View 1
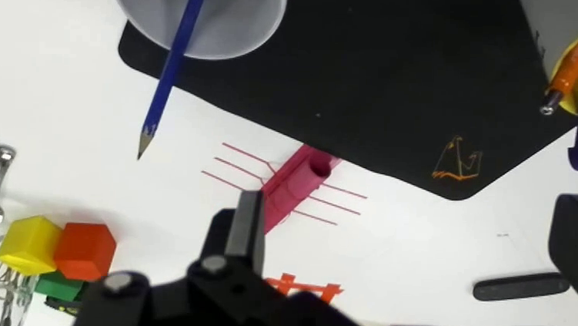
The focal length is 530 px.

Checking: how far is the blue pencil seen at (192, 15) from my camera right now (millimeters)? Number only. 268
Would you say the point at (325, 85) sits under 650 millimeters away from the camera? yes
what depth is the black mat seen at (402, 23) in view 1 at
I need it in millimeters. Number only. 381
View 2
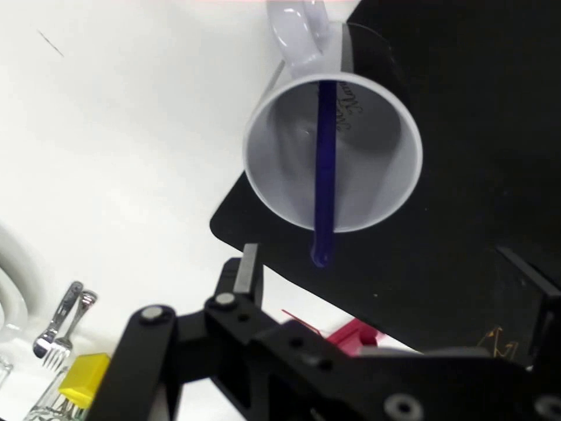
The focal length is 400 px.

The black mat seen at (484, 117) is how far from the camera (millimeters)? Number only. 269
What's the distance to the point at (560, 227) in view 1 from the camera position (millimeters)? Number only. 154
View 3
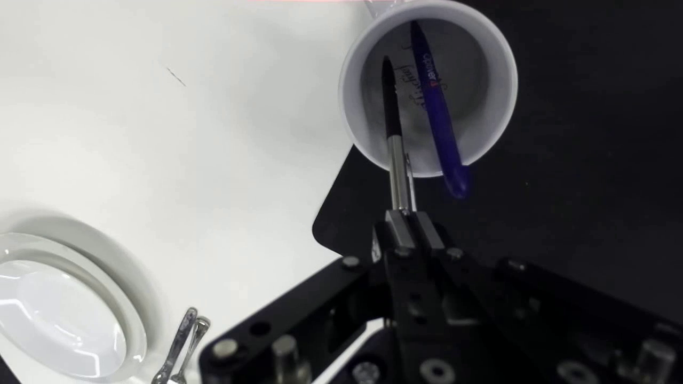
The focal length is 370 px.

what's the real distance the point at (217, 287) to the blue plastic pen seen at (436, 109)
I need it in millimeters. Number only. 319
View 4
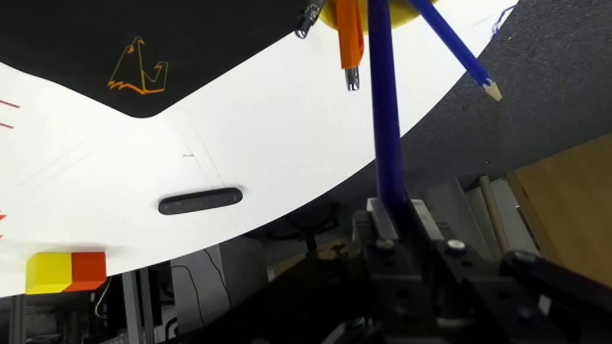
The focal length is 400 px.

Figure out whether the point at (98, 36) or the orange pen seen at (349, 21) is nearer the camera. orange pen seen at (349, 21)
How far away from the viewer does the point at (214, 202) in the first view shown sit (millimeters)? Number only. 587
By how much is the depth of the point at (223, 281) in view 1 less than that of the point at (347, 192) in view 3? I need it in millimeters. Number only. 218
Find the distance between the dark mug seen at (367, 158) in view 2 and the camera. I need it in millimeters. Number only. 263
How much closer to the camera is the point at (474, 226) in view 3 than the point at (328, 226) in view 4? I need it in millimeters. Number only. 2777
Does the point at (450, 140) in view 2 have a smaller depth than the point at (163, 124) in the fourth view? yes
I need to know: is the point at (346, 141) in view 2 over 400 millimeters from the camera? no
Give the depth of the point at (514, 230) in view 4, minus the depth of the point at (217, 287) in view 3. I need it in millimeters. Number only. 2883
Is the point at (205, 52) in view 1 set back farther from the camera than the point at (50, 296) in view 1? no
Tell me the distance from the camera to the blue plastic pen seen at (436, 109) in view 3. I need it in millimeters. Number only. 203
